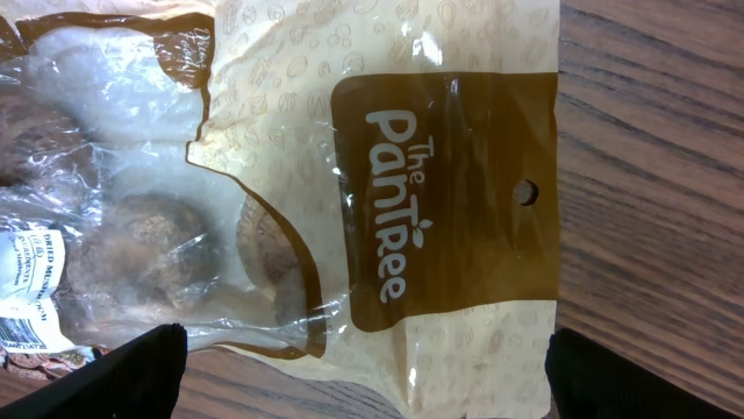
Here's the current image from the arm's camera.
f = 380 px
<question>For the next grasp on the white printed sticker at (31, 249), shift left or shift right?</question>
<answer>Easy: left.</answer>
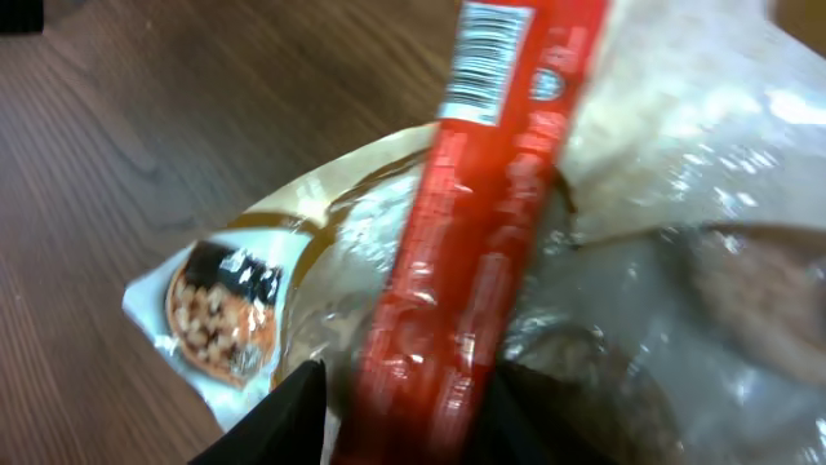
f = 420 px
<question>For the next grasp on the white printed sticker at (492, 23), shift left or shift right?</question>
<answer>Easy: right.</answer>
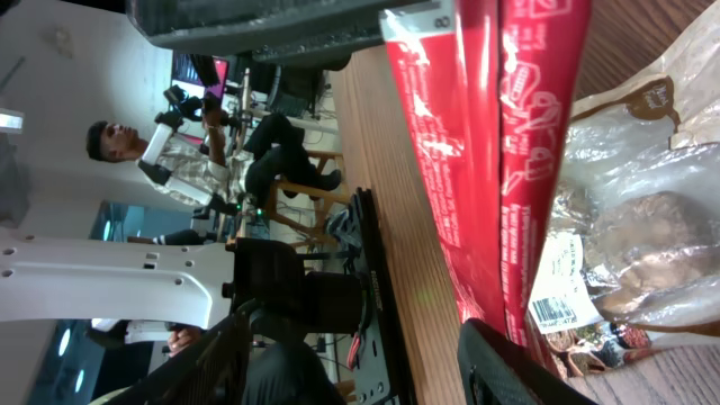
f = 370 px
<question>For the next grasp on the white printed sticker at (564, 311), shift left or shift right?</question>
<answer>Easy: right.</answer>
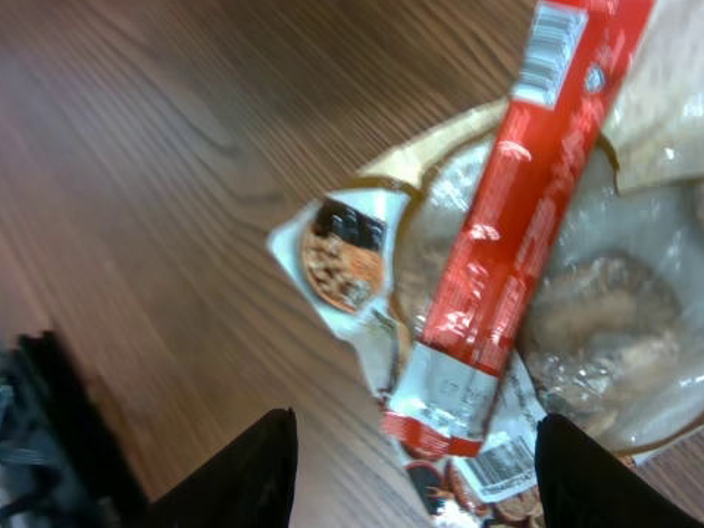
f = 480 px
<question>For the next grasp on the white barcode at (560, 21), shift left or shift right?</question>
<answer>Easy: right.</answer>
